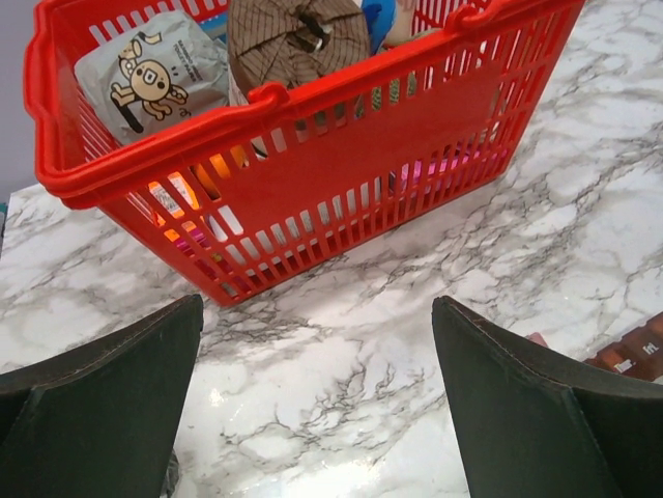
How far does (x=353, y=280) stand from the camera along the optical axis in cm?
45.2

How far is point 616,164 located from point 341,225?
355 millimetres

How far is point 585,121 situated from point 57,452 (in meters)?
0.644

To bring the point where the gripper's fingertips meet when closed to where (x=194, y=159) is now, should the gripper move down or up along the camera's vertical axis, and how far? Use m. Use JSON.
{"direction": "up", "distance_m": 0.080}

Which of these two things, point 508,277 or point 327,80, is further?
point 508,277

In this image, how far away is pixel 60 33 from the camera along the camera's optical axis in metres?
0.397

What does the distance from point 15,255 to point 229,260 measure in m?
0.382

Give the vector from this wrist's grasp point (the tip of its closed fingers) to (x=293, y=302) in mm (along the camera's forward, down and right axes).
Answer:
(298, 34, -38)

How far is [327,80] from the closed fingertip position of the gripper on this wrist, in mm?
179

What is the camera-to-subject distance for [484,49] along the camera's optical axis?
0.312 m

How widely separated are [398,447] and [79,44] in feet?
1.695

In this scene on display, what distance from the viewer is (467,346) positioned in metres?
0.111

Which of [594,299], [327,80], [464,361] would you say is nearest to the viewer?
[464,361]

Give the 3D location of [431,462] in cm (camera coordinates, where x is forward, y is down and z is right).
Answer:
(34.0, 17.6, 8.2)

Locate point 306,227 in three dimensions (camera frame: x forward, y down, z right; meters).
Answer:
(0.401, -0.026, -0.028)

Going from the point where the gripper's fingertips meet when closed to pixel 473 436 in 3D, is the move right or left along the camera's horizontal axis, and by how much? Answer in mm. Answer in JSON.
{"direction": "right", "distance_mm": 44}

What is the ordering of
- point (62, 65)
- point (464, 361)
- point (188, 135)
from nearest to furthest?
point (464, 361) < point (188, 135) < point (62, 65)

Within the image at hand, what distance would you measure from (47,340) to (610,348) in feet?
1.923

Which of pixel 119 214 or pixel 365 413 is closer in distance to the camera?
pixel 119 214

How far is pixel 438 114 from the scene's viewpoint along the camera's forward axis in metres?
0.351

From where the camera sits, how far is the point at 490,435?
3.77 inches

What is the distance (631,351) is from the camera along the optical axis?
344mm

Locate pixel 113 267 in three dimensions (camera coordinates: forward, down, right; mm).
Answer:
(513, 17, -282)

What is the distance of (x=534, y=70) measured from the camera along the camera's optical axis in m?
0.363

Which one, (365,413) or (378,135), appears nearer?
(378,135)

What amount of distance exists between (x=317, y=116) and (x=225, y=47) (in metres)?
0.201

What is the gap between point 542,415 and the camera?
0.235 ft
